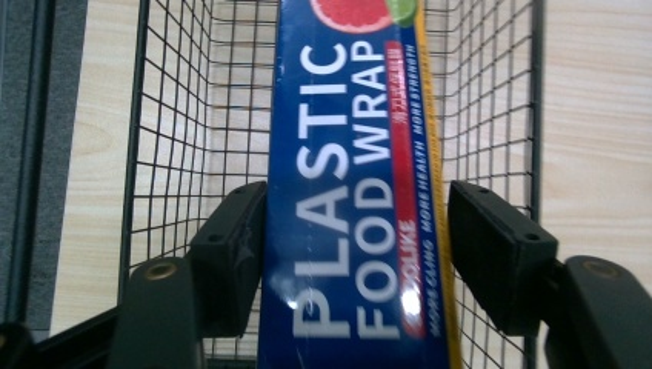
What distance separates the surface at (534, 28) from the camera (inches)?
4.9 inches
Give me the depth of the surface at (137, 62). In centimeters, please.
12.4 centimeters
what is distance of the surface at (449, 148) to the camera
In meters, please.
0.203 meters
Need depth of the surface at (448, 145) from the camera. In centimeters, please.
20.3 centimeters
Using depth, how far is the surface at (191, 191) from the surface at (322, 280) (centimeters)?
14.1 centimeters
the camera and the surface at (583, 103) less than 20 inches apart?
yes
